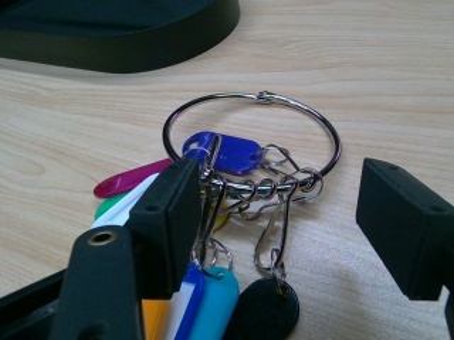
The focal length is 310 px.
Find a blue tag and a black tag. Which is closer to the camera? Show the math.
Blue tag: pixel (239, 155), depth: about 15.5 cm
Black tag: pixel (267, 309), depth: about 10.9 cm
Depths: 10.9 < 15.5
Answer: black tag
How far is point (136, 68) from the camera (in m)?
0.228
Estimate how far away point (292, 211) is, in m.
0.139
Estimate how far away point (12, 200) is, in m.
0.164
